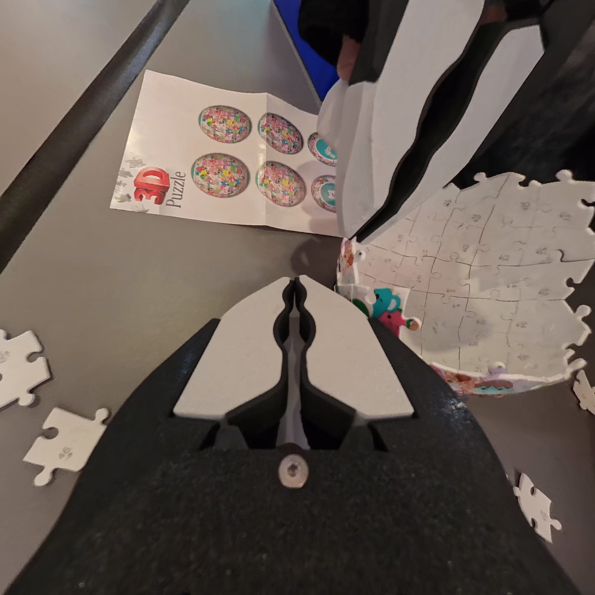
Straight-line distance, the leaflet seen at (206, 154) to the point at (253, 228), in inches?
3.1 in.
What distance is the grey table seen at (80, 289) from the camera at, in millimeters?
149 mm.
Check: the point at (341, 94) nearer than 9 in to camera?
Yes.
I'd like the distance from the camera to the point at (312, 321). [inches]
3.7 in.
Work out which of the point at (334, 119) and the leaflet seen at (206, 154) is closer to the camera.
The point at (334, 119).
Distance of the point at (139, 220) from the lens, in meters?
0.173 m.
